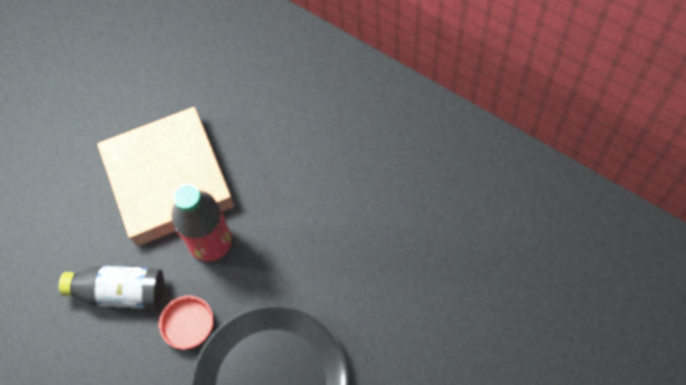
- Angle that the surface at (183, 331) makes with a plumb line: 90°
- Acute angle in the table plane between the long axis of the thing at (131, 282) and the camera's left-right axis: 4°
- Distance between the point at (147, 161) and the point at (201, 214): 0.187 m
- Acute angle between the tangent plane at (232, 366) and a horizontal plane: 0°
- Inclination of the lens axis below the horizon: 66°
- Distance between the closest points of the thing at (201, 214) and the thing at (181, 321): 0.051 m
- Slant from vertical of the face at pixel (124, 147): 90°
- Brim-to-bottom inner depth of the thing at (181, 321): 0.015 m
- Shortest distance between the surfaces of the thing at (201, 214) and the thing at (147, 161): 0.008 m
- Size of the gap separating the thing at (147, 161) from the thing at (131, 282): 0.039 m
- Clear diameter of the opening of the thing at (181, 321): 0.064 m
